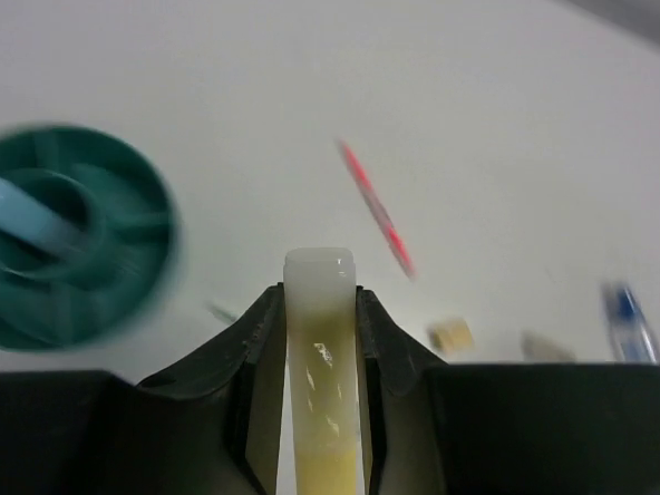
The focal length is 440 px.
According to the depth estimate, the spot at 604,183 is 51.5 cm from the camera.
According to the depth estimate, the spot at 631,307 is 47.0 cm from the camera.
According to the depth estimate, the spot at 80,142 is 30.3 cm from the camera.
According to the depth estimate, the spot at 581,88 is 54.4 cm from the camera.
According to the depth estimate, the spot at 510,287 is 45.1 cm from the camera.
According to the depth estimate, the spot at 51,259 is 27.4 cm from the camera.
